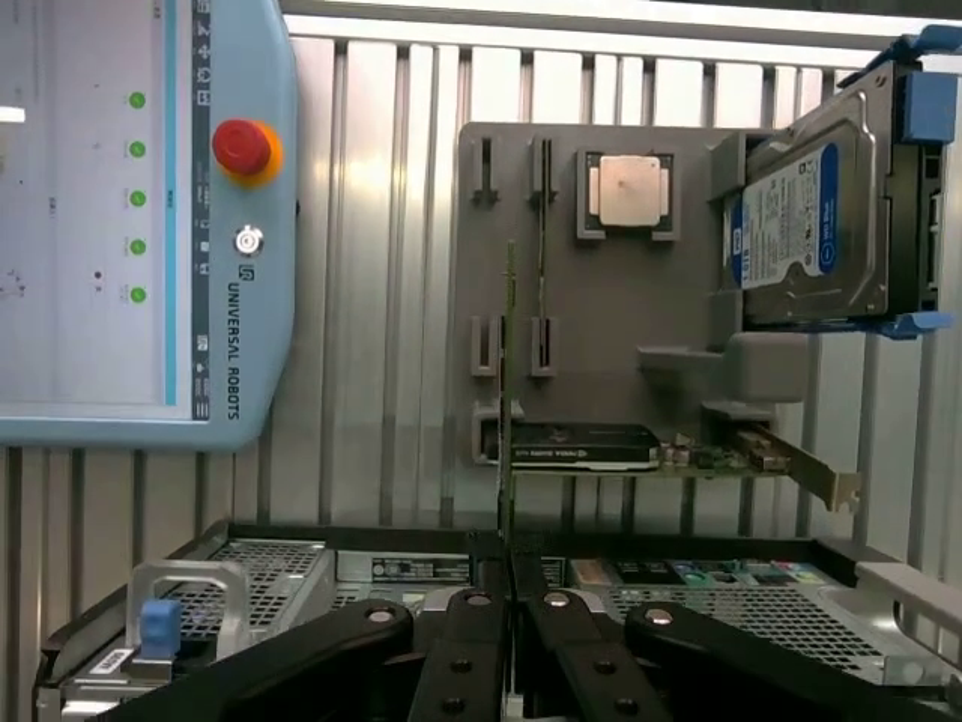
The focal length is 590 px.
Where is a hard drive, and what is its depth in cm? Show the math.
Position in the image: (830, 224)
Opposite edges: (832, 98), (832, 321)
Size in the image = 321 - 98 = 223 px
True size ~ 10.1 cm
Depth = focal length * true size / size in the image = 590 * 10.1 / 223 = 26.7 cm
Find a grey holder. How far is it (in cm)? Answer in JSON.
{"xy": [226, 575], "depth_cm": 24.9}
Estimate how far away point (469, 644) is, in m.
0.09
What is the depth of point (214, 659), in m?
0.23
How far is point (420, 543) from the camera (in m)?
0.37
